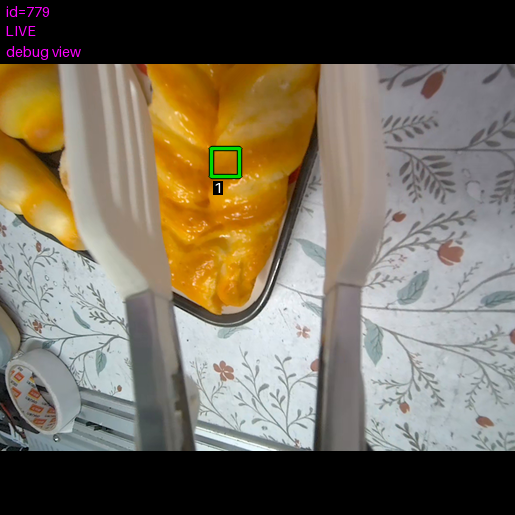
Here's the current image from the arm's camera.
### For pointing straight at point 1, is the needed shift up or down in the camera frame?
Up.

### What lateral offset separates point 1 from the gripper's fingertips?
1.4 centimeters to the left.

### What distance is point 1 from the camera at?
15.1 centimeters.

